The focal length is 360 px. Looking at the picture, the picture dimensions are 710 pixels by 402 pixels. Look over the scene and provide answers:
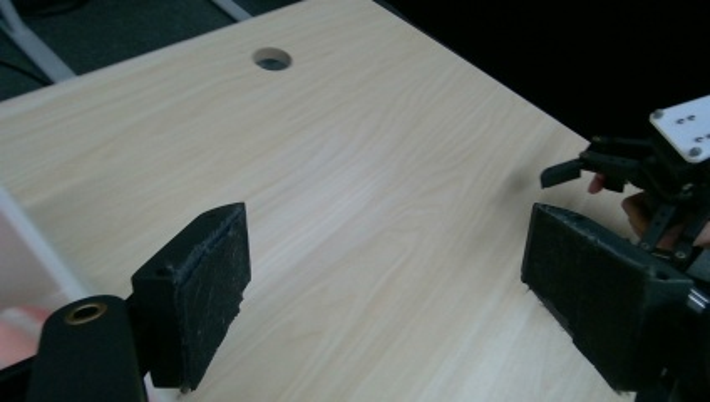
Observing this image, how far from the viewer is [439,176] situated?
0.410m

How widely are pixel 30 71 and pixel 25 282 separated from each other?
174.4cm

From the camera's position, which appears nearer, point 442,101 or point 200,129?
point 200,129

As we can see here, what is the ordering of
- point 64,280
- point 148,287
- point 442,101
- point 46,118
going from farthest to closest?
point 442,101, point 46,118, point 64,280, point 148,287

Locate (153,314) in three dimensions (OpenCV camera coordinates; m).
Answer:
(-0.035, 0.020, 0.064)

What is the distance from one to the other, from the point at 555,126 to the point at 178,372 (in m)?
0.572

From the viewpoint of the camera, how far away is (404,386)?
0.274 m

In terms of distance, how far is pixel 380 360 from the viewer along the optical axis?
28.1 centimetres

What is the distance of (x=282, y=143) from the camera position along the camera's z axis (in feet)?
1.270

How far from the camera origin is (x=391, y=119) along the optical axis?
17.61 inches

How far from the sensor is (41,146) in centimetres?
32.2

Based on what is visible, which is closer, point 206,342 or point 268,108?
point 206,342

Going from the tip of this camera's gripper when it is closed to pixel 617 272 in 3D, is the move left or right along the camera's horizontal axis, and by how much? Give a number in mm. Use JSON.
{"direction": "right", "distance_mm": 39}

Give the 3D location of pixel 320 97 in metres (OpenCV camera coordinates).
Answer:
(-0.040, -0.124, 0.441)

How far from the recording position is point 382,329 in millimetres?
296

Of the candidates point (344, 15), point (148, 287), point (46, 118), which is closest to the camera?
point (148, 287)

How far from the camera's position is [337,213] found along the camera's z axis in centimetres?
35.1

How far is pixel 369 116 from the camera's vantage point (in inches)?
17.42

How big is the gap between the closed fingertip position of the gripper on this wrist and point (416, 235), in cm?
25.1

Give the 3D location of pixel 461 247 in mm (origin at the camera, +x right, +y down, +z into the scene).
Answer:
(107, 47, 360)

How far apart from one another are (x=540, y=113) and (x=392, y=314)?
0.397 meters

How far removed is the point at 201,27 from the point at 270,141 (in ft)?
6.046

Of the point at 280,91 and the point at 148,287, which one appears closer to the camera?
the point at 148,287

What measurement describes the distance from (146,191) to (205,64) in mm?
190

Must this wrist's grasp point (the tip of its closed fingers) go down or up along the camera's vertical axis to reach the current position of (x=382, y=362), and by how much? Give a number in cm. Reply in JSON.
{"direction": "down", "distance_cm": 12.0}

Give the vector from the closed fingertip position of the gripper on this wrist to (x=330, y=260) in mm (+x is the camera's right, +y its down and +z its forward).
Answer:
(-31, 47, 208)
